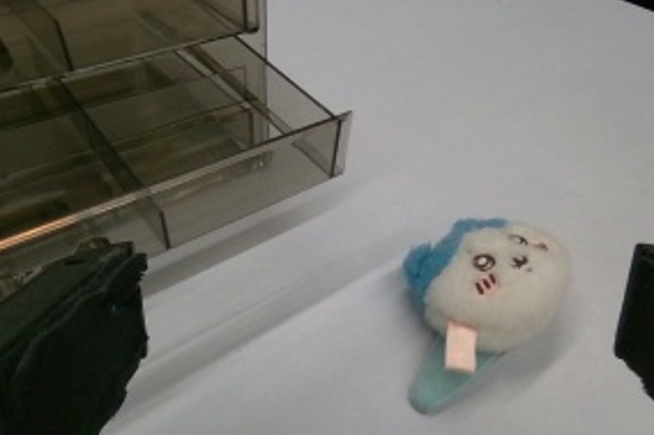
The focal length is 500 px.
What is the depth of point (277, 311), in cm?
19.9
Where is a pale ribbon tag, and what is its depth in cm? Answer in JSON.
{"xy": [461, 334], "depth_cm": 17.4}
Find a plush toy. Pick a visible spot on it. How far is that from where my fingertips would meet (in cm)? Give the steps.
Where the fingertips would meet: pixel (392, 266), depth: about 11.2 cm
Plush toy: pixel (489, 277), depth: about 18.1 cm
Ahead = object depth - fingertip depth = 18.1 - 11.2 = 6.9 cm
Right of the fingertips: about 4.1 cm
Down from the fingertips: about 0.5 cm
Distance = sqrt(ahead^2 + right^2 + down^2) = sqrt(6.9^2 + 4.1^2 + 0.5^2) = 8.0 cm
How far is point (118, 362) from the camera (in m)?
0.08
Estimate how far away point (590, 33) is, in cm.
43.7
